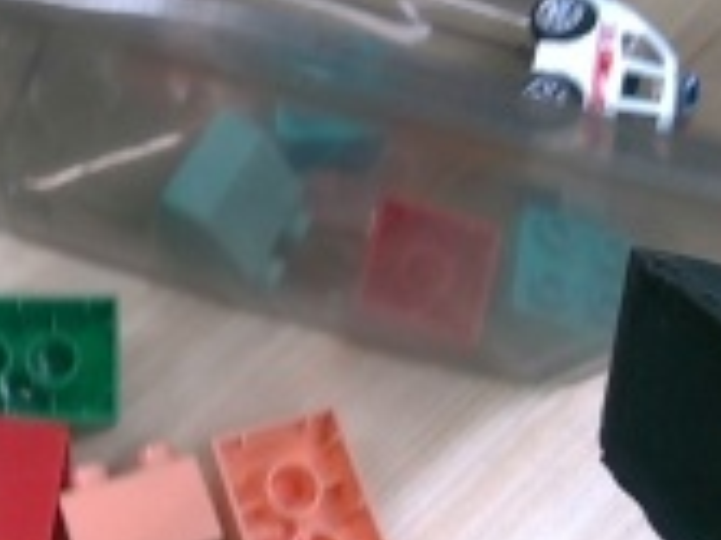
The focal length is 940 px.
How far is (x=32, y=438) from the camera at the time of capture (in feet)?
0.655

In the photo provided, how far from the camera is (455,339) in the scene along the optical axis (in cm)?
24.2

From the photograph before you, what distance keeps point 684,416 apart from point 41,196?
16.7cm

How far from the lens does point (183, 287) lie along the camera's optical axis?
0.831ft

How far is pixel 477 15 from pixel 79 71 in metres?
0.190

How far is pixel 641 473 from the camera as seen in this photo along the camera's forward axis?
100mm

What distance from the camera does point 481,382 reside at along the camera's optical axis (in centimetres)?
26.9

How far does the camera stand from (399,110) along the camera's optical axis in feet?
0.459

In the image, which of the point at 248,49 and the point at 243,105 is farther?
the point at 243,105

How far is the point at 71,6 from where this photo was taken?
0.133m

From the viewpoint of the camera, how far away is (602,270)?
0.191 metres

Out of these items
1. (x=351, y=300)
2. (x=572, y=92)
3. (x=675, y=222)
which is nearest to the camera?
(x=675, y=222)

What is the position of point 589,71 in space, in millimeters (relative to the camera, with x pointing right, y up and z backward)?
(58, 52, -262)

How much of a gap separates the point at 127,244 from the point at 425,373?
89 mm

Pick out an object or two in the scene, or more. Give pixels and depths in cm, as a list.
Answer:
- salmon-pink brick [144,516]: 20.0 cm
- small white toy car [610,54]: 26.4 cm
- flat green brick [19,360]: 21.9 cm
- coral-orange square brick [304,520]: 22.7 cm
- red brick [6,494]: 19.4 cm

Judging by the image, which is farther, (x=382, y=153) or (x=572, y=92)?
(x=572, y=92)

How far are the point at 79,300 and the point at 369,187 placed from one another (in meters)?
0.086

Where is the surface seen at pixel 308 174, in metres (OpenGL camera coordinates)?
(-0.010, 0.018, -0.179)
